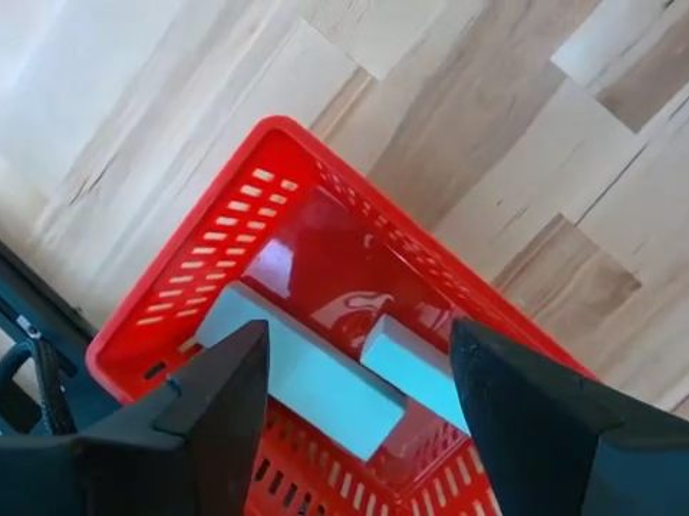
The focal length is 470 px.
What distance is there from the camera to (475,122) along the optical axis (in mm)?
189

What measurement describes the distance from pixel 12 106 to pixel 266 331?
0.20 metres

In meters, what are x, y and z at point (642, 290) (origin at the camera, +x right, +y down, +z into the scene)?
(0.119, 0.013, 0.190)

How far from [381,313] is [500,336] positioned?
4.21 inches

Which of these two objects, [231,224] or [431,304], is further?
[431,304]

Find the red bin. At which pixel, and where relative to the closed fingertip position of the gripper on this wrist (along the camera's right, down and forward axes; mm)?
(213, 245), offset (-53, -24, 58)

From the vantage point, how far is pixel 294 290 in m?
0.20

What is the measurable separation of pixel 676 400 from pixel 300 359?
0.508ft

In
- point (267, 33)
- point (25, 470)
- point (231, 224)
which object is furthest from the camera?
point (267, 33)

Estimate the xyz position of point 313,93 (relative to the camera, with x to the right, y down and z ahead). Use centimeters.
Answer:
(-1.3, -6.9, 19.5)

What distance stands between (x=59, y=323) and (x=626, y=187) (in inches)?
9.82

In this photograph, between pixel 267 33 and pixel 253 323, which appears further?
pixel 267 33

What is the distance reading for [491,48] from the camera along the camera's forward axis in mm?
185

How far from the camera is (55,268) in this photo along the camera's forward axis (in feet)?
0.72

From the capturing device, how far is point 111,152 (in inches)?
8.21

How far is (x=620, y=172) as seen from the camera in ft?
0.61

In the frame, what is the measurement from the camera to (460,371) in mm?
100

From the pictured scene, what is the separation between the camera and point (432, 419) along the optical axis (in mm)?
206
